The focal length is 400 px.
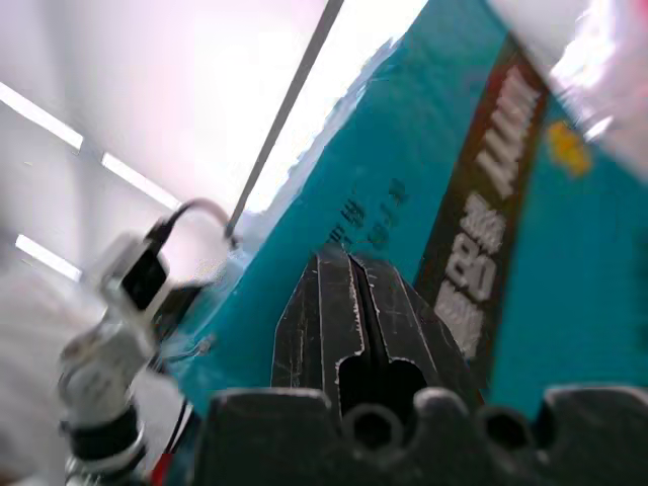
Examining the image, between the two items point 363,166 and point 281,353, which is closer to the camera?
point 281,353

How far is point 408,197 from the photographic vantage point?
13.8 cm

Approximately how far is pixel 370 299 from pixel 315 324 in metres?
0.013

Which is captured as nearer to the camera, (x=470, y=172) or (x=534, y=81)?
(x=470, y=172)

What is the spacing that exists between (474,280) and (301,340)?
9.8 centimetres

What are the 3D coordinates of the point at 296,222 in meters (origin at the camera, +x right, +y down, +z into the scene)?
(-0.007, -0.006, 0.116)

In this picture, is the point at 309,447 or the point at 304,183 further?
the point at 304,183

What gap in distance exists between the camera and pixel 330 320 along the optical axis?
6.8 centimetres

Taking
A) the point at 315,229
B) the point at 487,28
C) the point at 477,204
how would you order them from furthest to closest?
the point at 487,28 > the point at 477,204 > the point at 315,229

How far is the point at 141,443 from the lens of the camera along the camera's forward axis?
404 mm

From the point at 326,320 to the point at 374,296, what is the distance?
0.012 meters

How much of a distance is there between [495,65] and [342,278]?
0.169 metres

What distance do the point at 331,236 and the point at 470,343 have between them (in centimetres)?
6.4

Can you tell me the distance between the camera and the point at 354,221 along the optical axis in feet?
0.410

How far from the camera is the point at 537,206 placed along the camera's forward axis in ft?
0.582

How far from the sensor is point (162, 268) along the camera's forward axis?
30.3 centimetres

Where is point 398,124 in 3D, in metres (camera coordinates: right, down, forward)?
(0.029, -0.042, 0.144)

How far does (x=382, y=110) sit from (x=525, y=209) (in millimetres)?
80

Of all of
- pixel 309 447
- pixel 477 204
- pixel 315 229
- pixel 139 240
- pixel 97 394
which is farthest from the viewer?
pixel 97 394

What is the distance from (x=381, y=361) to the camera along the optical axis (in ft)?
0.215

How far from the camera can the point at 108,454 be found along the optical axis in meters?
0.377

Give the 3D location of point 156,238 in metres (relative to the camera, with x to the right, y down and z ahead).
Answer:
(-0.124, -0.003, 0.306)

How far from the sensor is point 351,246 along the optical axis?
122 millimetres
